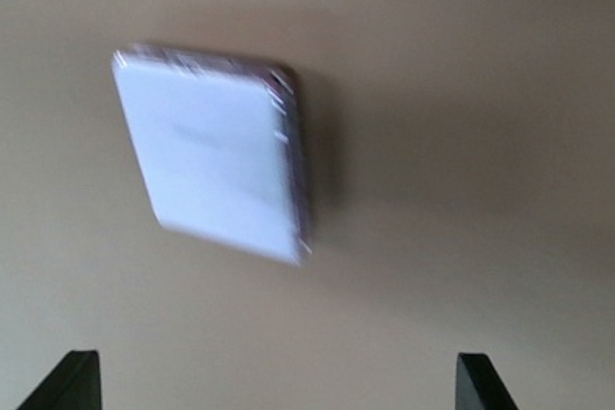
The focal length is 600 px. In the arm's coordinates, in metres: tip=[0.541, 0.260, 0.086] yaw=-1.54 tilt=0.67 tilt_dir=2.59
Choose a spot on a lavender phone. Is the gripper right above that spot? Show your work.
Lavender phone: at (218, 151)
Spot straight below the gripper: (382, 172)
Gap right in the image: about -0.064 m
Gap up in the image: about 0.002 m
Image right, in the arm's axes = (cos(yaw), sin(yaw)) = (cos(-1.54), sin(-1.54)) = (0.031, -1.000)
Image up, in the arm's axes = (-sin(yaw), cos(yaw)) = (1.000, 0.031)
Move = gap right * image right + gap up * image up = -0.064 * (0.031, -1.000) + 0.002 * (1.000, 0.031) = (0.000, 0.064) m
Target = tip + move = (0.541, 0.260) + (0.000, 0.064) = (0.541, 0.324) m
Distance to move = sqrt(0.000^2 + 0.064^2) = 0.064 m
Lined up (within 0.02 m)? 0.064 >= 0.02, so no
